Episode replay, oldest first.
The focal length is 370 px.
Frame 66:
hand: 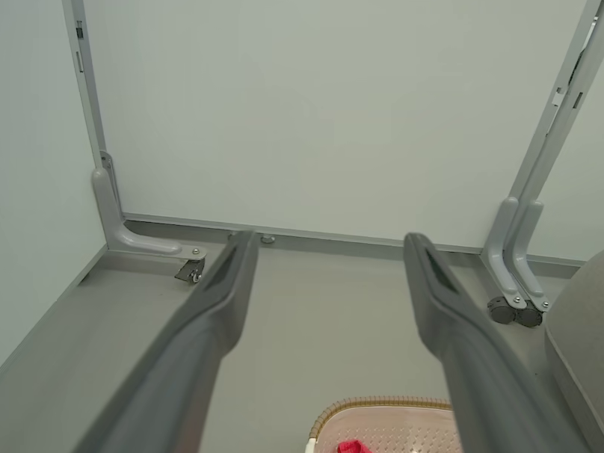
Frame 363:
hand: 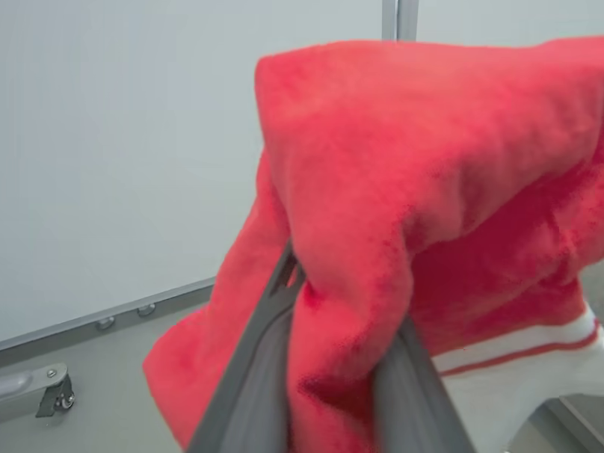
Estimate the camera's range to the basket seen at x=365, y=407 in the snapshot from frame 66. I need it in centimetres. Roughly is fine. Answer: 48
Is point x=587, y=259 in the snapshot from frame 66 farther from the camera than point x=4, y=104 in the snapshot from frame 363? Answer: Yes.
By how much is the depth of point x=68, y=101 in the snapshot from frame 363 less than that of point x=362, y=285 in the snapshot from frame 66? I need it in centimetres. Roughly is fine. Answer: 33
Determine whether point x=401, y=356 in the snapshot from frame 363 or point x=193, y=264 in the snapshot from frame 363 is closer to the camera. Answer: point x=401, y=356 in the snapshot from frame 363
